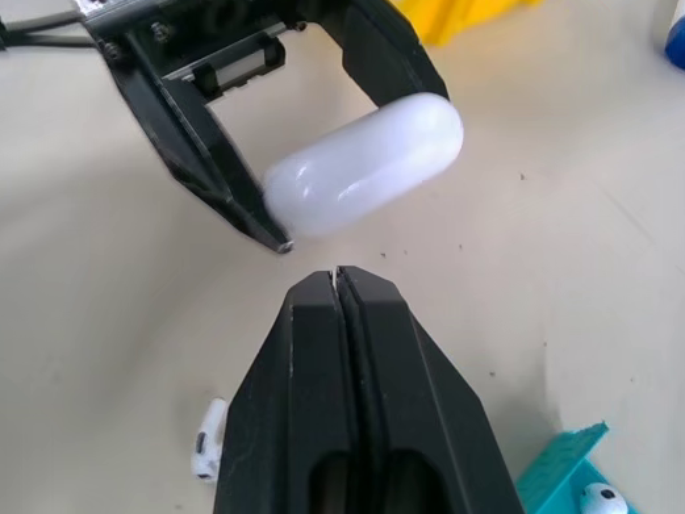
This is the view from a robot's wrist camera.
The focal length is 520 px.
Prompt: i need the depth for the case near (362, 164)
Response: 4.8 inches

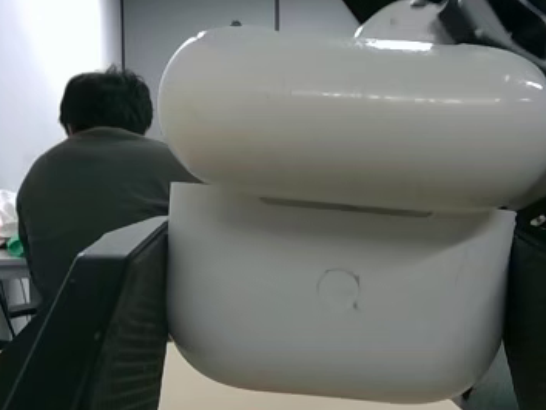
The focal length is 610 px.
Prompt: i need the depth for the white case near (341, 305)
Response: 3.4 inches

